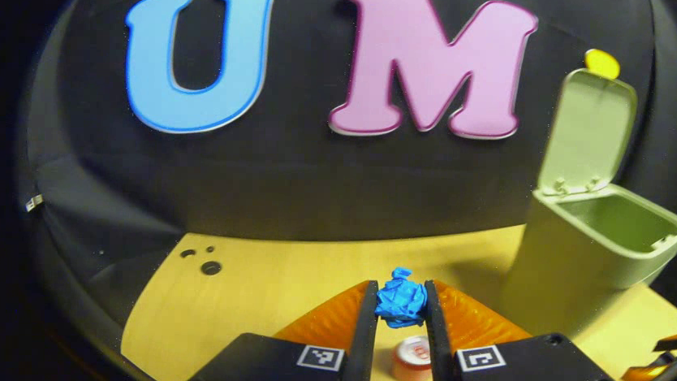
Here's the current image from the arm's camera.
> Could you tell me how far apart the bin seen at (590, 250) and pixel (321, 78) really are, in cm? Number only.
43.9
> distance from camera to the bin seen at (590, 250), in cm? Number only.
15.0
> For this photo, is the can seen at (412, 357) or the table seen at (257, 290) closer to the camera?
can
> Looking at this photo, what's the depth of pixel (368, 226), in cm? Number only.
56.8
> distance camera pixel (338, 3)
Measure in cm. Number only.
30.6
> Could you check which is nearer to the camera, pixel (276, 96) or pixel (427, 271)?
pixel (276, 96)
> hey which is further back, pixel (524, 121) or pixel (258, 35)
pixel (524, 121)
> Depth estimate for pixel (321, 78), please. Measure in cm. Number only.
37.8
